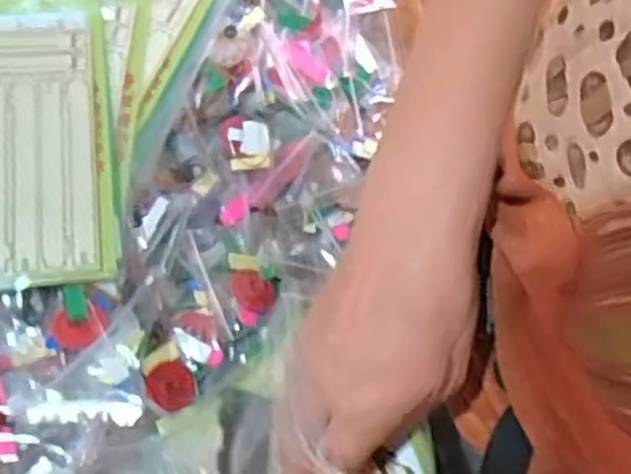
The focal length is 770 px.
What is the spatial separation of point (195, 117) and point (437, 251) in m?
0.304

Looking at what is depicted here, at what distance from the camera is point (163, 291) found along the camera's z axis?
0.520m

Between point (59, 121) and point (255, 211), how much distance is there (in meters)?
0.152

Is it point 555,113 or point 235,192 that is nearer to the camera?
point 555,113

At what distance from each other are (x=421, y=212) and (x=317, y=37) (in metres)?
0.347

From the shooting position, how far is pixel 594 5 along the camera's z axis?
0.800 ft

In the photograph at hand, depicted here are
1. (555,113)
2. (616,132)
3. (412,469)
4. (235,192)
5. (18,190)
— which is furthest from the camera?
(235,192)

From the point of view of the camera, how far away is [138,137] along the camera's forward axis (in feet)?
1.766

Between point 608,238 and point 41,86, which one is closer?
point 608,238

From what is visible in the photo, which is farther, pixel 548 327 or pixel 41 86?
pixel 41 86

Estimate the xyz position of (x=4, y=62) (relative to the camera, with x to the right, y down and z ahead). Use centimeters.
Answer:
(-21.5, -12.0, 53.5)

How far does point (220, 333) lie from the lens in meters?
0.519

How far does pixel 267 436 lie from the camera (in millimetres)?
417

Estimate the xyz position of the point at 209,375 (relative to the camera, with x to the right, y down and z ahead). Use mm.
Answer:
(-70, 92, 504)

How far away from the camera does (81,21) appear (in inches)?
21.73

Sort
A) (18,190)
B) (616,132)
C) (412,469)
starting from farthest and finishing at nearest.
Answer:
(18,190)
(412,469)
(616,132)

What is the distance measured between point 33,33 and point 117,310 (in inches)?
8.27

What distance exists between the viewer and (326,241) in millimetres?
576

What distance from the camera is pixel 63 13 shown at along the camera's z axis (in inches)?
21.74

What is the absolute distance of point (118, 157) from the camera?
527 mm

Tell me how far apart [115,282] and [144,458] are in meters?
0.114

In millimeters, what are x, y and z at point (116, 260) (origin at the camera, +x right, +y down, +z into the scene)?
(-129, 15, 497)

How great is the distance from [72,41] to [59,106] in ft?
0.176
